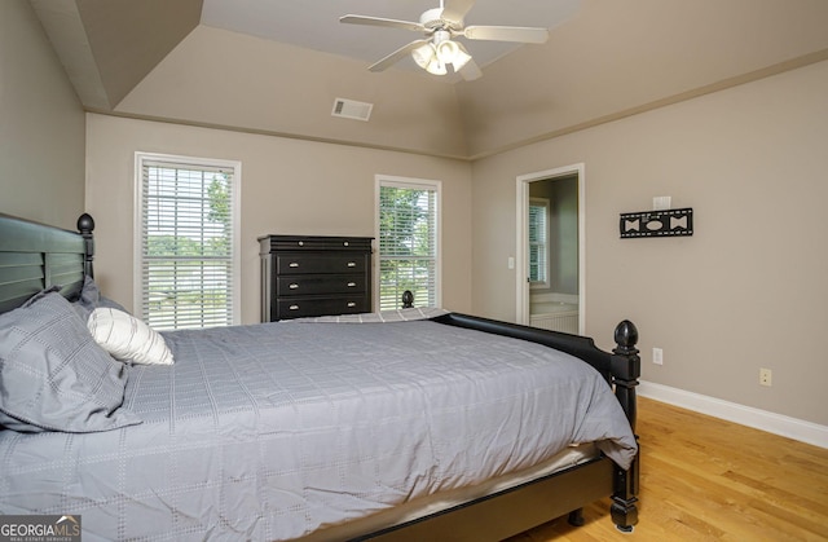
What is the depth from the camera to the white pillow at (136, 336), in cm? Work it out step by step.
Opposite edges: (88, 317), (173, 364)
True size across the line of sight ≈ 38.5 cm
Size in pixels = sqrt((173 - 88)^2 + (364 - 317)^2) = 97 px
Focal length ≈ 450 px
Depth = focal length * true size / size in pixels = 450 * 38.5 / 97 = 178.6 cm
